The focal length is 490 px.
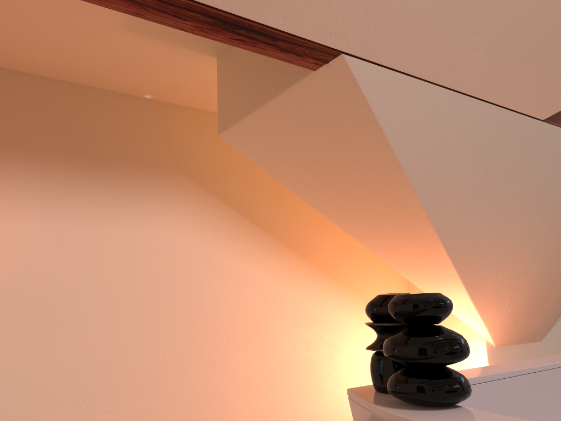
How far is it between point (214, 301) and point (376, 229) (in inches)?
35.8

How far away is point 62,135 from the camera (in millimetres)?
2232

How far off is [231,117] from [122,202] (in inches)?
29.2

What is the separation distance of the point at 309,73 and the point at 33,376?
5.37 ft

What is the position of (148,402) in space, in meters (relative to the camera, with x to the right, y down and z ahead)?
(-0.62, 0.80, 2.26)

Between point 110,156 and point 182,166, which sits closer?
point 110,156

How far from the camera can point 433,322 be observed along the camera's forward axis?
0.89m

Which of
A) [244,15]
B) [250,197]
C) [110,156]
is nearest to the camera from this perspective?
[244,15]

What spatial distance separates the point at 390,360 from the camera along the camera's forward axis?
1.00 m

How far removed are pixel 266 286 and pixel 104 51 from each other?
1.41 metres

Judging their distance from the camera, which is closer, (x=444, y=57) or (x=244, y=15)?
(x=244, y=15)

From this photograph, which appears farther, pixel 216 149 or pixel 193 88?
pixel 216 149

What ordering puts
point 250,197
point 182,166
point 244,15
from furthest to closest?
point 250,197 → point 182,166 → point 244,15

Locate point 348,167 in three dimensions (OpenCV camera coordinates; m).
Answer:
(0.26, -0.24, 1.88)

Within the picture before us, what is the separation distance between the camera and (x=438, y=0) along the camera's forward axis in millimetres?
1384

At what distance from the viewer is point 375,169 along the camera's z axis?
5.97ft

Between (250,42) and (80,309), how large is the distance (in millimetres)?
1425

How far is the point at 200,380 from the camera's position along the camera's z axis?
241 cm

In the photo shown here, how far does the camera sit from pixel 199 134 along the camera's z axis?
2.64 meters

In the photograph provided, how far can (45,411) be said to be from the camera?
202cm

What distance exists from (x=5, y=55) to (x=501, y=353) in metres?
3.00

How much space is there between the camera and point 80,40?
1.97m

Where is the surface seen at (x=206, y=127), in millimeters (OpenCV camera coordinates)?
(-405, -560, 2670)
